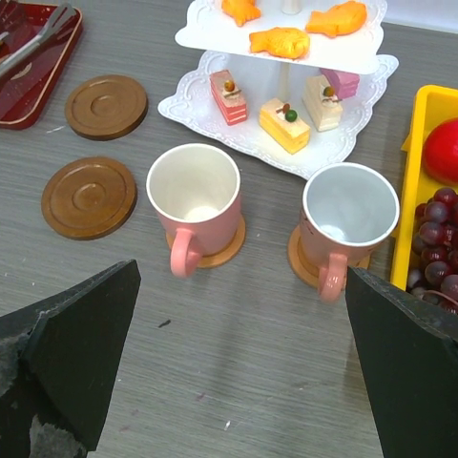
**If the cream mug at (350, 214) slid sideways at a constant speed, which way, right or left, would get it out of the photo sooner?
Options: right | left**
right

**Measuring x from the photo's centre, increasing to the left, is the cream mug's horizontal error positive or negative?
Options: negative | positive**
negative

